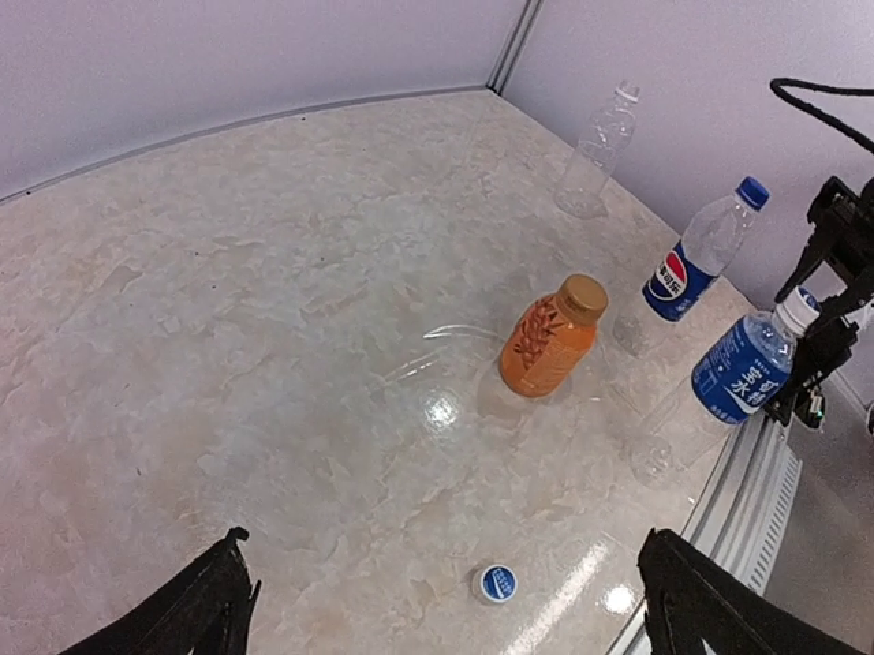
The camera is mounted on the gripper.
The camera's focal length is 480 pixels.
To set a sponge in the same half of the image as the golden-brown cap at (581, 299), should the robot put it in the right or left half?
Answer:
right
If I poke the golden-brown cap at (581, 299) on its right side, will it slide toward the centre of the photo?
Answer:
yes
